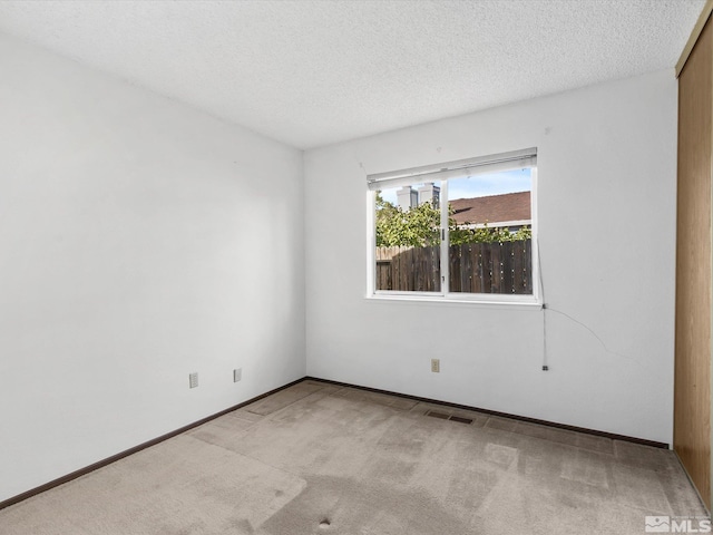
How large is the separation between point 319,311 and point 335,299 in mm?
268

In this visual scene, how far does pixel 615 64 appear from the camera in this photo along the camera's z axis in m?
2.53

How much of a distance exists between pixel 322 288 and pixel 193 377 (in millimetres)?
1611

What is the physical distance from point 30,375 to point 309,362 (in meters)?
2.58

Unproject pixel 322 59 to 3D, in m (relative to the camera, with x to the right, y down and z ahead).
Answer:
(-0.21, -1.30, 2.44)

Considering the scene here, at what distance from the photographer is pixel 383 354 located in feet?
12.6

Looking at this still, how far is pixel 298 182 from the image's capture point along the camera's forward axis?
14.1 ft

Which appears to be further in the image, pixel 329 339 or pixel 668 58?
pixel 329 339

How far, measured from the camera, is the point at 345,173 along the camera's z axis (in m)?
4.08

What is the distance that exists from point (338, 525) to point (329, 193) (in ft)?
10.1

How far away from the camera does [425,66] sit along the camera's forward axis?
8.32 ft

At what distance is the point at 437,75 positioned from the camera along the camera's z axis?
2.66m

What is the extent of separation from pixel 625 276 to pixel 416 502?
208 cm

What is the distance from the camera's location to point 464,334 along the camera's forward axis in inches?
133

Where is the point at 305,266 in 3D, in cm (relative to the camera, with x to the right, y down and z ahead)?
(-57, -1, 438)

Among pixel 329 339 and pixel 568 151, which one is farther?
pixel 329 339

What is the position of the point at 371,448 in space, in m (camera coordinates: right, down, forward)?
(0.10, 1.25, 2.70)

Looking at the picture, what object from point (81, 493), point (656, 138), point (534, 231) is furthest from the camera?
point (534, 231)

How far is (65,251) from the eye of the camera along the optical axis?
7.80 feet

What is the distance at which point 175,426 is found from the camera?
2.98 m

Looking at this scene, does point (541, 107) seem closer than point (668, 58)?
No

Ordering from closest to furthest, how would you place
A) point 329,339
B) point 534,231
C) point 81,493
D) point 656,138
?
point 81,493 < point 656,138 < point 534,231 < point 329,339

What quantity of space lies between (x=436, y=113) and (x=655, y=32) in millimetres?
1525
